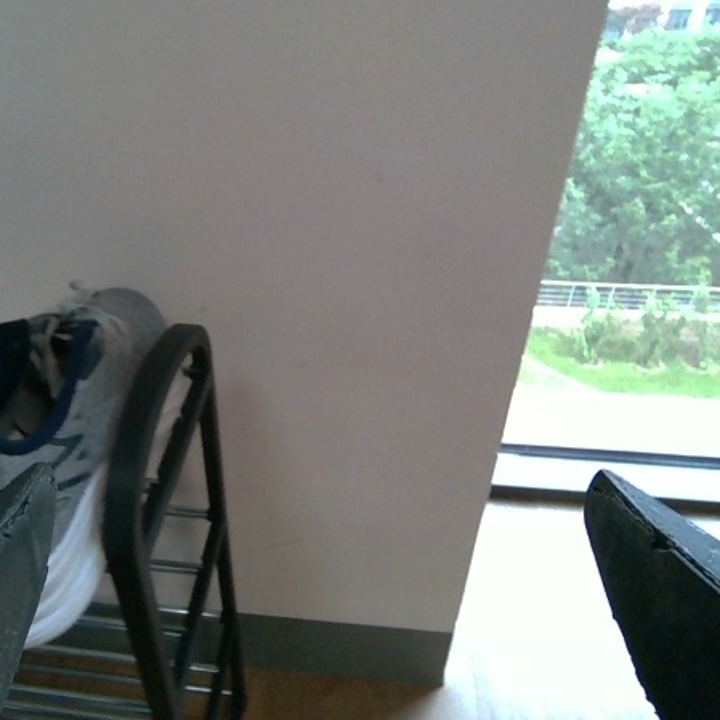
How much left-right adjustment before the fingers are lined up with the grey knit sneaker?
[A] left: 5.4 inches
[B] right: 5.4 inches
Answer: A
Tell me the gap between the fingertips and the rack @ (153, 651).
[A] 11.8 inches
[B] 19.5 inches
Answer: A
Please tell me the depth of the grey knit sneaker as seen from the camera.
[A] 8.4 inches
[B] 14.6 inches
Answer: B
